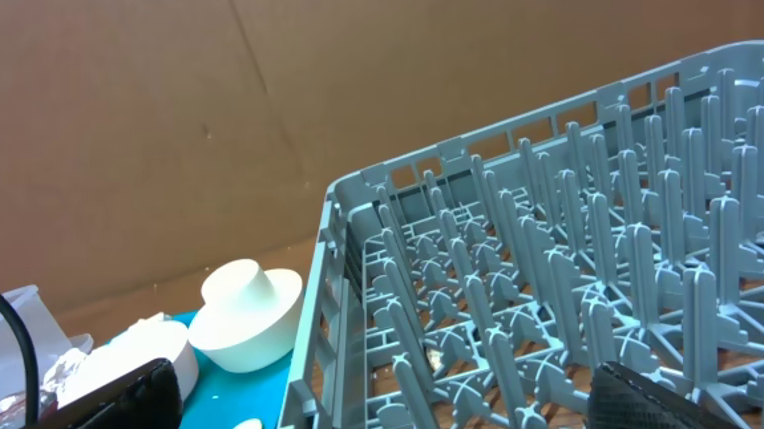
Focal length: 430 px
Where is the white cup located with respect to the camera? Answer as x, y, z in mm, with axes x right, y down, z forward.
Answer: [-139, 55, 405]
